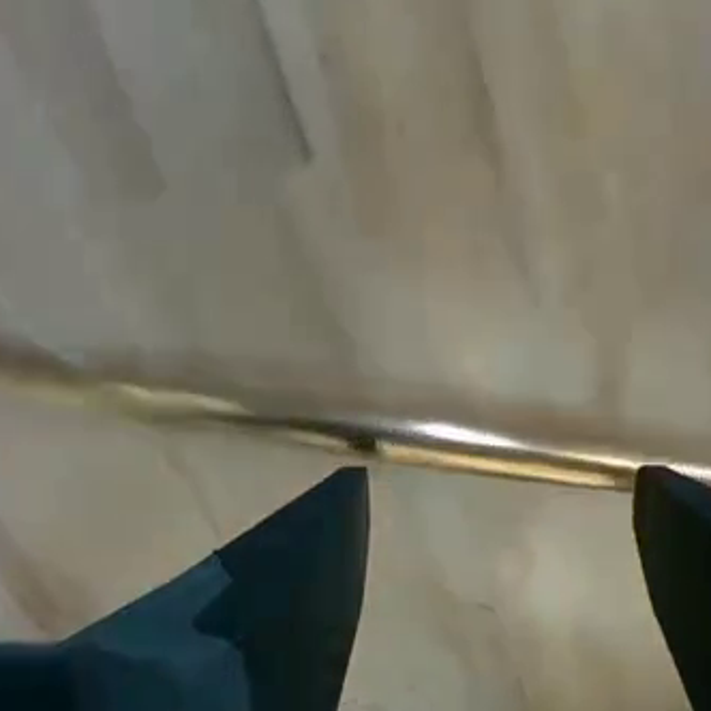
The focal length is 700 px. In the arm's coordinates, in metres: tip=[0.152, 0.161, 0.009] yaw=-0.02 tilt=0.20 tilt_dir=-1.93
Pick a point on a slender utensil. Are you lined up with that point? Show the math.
Slender utensil: pixel (416, 437)
Going straight down, the gripper lands at: (526, 461)
Error right in the picture ~ -0.018 m
Error up in the picture ~ 0.005 m
Picture right, in the arm's axes = (cos(yaw), sin(yaw)) = (cos(-0.02), sin(-0.02)) = (1.000, -0.020)
Picture up, in the arm's axes = (-sin(yaw), cos(yaw)) = (0.020, 1.000)
Move = error right * picture right + error up * picture up = -0.018 * (1.000, -0.020) + 0.005 * (0.020, 1.000) = (-0.018, 0.005) m
New position = tip + move = (0.152, 0.161) + (-0.018, 0.005) = (0.134, 0.166) m
Distance to move = sqrt((-0.018)**2 + 0.005**2) = 0.019 m
Lined up (within 0.02 m)? 0.019 < 0.02, so yes
